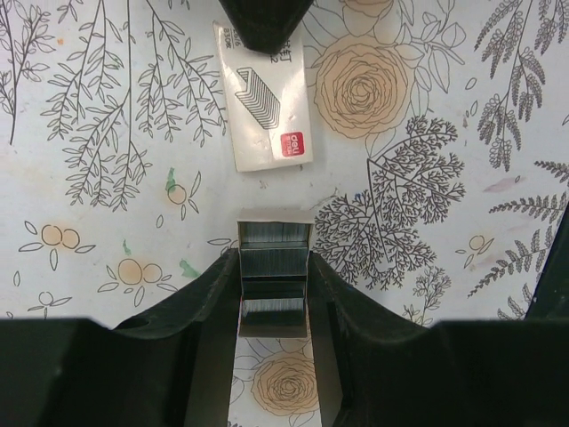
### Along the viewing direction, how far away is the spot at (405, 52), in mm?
140 mm.

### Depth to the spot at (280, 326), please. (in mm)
146 mm.

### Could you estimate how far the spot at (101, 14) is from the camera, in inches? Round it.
5 in.

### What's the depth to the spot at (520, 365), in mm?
31 mm.

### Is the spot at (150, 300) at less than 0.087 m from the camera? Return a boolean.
False

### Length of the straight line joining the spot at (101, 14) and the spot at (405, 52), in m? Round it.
0.12 m.

